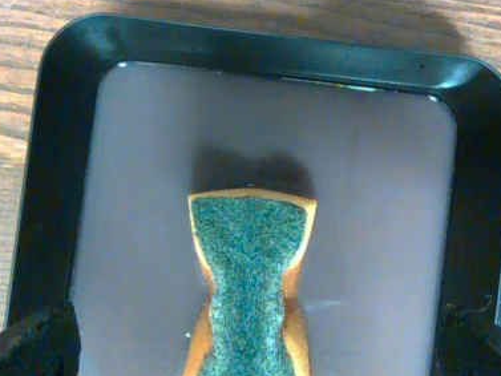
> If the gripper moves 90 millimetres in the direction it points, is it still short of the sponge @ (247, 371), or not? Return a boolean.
False
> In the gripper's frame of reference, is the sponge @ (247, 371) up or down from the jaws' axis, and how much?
72 millimetres down
